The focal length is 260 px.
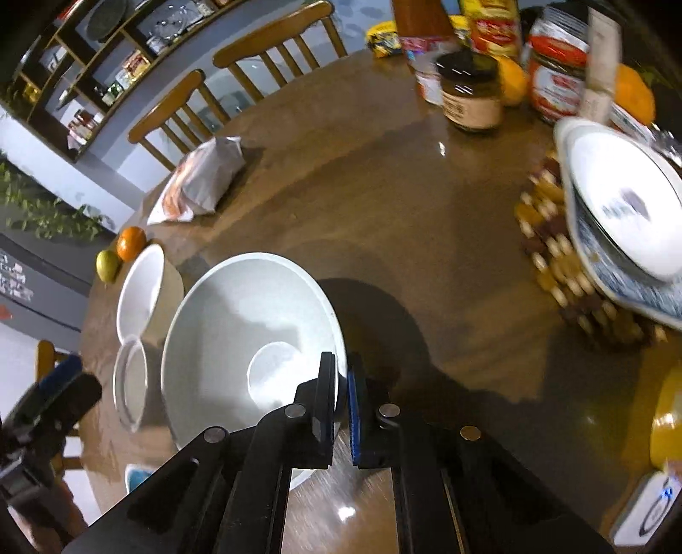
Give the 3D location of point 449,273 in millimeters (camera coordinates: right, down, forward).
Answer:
(72, -12, 160)

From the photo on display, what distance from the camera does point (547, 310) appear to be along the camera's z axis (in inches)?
4.94

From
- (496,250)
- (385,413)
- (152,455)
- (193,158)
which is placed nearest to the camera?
(385,413)

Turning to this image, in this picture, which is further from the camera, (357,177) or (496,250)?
(357,177)

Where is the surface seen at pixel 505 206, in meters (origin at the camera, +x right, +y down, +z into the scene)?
(0.123, -0.062, 0.158)

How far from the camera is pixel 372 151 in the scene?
0.743 feet

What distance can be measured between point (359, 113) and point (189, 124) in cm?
103.4

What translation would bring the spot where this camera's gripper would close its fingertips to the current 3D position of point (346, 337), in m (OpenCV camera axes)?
(0.004, -0.006, 0.043)

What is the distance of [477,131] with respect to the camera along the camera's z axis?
7.10 inches

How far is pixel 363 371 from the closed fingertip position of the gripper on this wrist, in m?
0.030

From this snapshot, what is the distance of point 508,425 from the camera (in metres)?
0.113

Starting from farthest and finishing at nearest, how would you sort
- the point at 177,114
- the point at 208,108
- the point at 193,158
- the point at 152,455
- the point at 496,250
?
1. the point at 208,108
2. the point at 177,114
3. the point at 193,158
4. the point at 152,455
5. the point at 496,250

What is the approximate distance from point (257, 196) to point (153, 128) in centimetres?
103.1

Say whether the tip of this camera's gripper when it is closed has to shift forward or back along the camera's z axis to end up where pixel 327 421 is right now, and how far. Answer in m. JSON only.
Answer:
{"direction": "back", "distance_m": 0.056}

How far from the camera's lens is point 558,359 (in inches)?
4.45

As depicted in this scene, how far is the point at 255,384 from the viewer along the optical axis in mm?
173

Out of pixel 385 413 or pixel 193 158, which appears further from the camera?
pixel 193 158

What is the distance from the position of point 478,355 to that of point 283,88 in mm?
532

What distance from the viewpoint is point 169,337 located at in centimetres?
15.7

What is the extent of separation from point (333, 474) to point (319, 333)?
0.314 ft

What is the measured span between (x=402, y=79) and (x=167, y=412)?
0.439 meters

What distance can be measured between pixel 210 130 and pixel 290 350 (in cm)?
116.3

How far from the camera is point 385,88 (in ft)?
0.873

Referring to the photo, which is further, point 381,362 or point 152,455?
point 152,455

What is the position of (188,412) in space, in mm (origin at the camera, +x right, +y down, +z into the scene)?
(-102, 82, 144)

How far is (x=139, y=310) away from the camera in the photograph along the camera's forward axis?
259 millimetres

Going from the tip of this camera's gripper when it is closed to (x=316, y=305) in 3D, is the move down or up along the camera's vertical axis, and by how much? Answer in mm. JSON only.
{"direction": "up", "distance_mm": 29}
